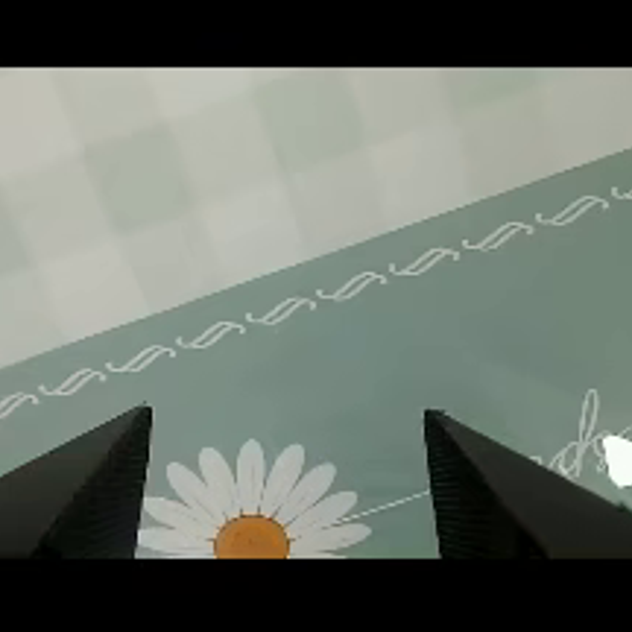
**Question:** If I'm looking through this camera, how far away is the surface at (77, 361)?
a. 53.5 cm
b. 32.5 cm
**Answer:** b

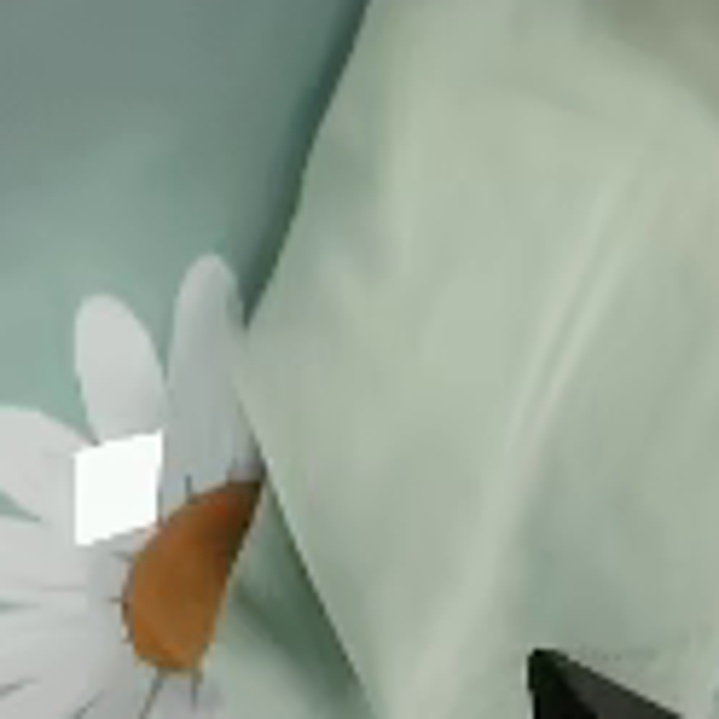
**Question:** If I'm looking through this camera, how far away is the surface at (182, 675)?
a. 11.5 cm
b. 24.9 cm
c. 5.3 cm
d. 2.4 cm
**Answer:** b

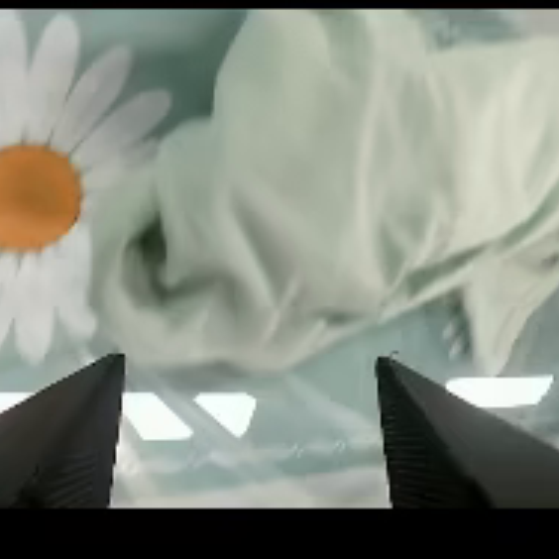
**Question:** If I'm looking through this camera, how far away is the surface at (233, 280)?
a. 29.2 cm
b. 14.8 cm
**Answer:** a

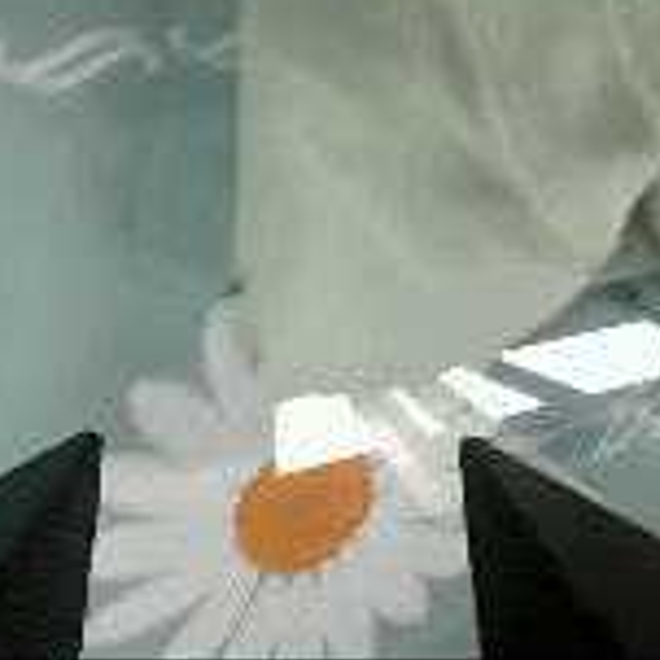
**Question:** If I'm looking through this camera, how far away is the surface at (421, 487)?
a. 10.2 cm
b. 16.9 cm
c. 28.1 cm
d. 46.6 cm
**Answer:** c

